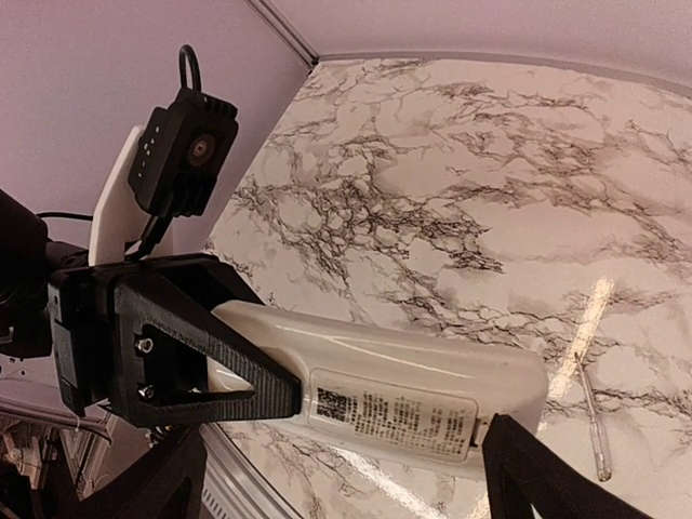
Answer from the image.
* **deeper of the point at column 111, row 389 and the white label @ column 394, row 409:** the point at column 111, row 389
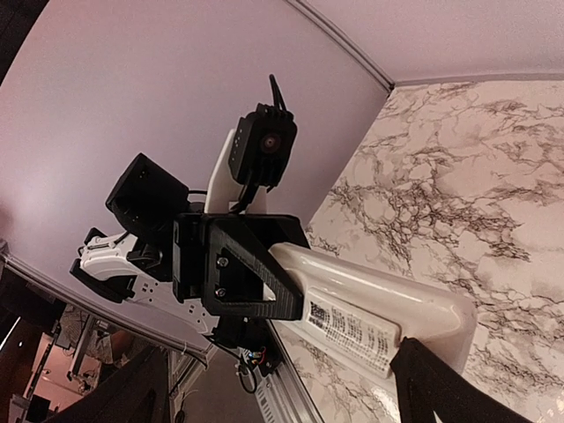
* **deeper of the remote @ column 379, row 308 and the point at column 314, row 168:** the point at column 314, row 168
